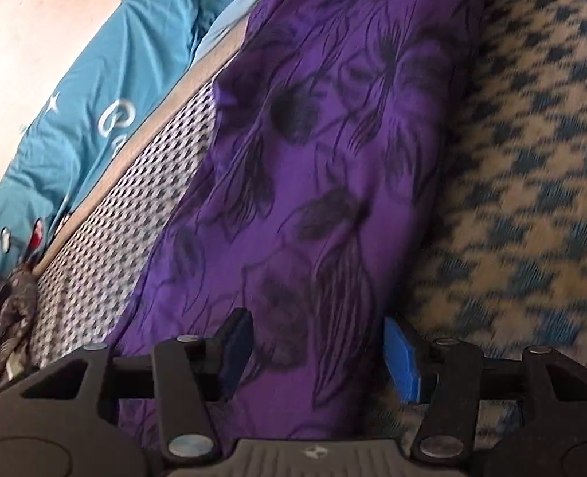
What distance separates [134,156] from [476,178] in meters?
0.543

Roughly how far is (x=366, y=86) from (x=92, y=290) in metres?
0.414

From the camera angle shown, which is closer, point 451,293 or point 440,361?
point 440,361

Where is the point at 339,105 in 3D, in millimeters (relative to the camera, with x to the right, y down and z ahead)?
(24, -73, 224)

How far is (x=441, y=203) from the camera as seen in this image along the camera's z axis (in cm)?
17.6

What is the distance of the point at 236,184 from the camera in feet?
0.883

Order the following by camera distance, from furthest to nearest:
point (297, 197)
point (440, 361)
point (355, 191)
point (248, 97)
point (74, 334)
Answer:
point (74, 334)
point (248, 97)
point (297, 197)
point (355, 191)
point (440, 361)

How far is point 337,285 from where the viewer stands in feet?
0.576

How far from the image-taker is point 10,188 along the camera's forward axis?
26.72 inches

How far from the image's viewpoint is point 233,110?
0.319 m

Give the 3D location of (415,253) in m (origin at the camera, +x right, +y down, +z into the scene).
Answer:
(0.050, 0.006, 0.171)

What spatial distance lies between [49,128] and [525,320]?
0.721 meters

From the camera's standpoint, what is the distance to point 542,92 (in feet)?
0.532

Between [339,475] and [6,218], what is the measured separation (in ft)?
2.910

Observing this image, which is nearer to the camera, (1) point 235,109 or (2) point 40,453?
(2) point 40,453

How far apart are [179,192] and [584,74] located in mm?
365

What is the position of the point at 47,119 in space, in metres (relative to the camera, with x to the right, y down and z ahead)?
(-0.415, -0.193, 0.611)

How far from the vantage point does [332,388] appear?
15.6cm

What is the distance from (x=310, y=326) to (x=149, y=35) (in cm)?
52.3

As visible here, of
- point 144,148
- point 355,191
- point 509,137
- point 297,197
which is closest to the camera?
point 509,137

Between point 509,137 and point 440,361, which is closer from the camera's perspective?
point 440,361

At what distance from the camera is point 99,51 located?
553mm

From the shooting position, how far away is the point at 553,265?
0.426ft
